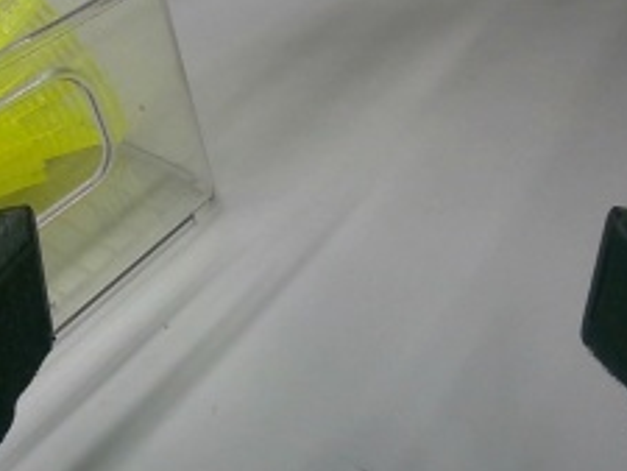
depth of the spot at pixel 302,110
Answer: 23.6 centimetres
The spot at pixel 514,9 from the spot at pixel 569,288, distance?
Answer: 16.2 centimetres
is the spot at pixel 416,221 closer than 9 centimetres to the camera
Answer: No
